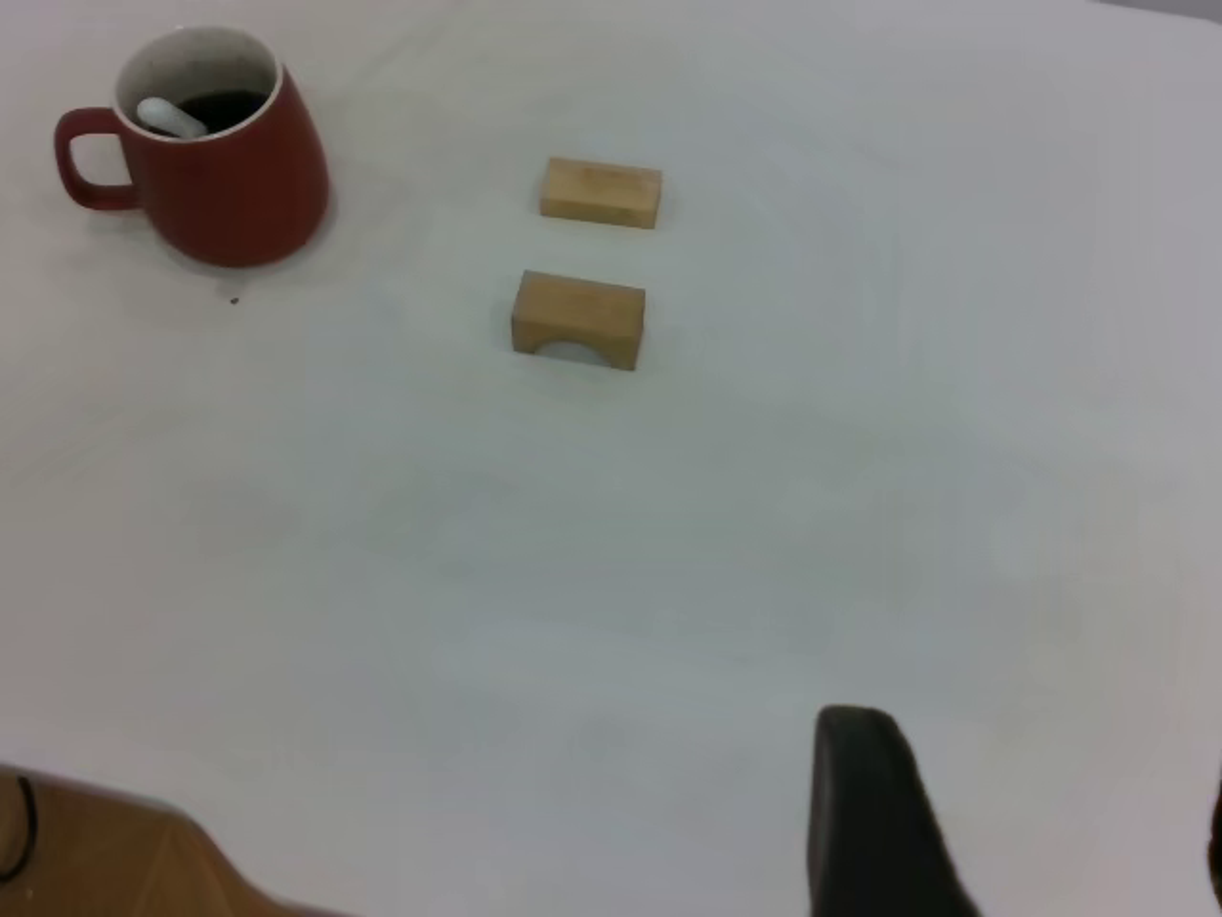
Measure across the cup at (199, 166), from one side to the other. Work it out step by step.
Actual size ~ 9.9 cm
Edges: (145, 214), (294, 86)
Size in the image = sqrt((294 - 145)**2 + (214 - 86)**2) = 196 px
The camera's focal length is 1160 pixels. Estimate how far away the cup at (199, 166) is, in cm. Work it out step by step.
Distance = focal length * actual size / size in the image = 1160 * 9.9 / 196 = 58.6 cm
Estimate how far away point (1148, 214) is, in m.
0.61
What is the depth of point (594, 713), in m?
0.48
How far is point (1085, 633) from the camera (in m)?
0.50
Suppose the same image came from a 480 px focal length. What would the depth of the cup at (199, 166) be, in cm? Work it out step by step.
Distance = focal length * actual size / size in the image = 480 * 9.9 / 196 = 24.2 cm
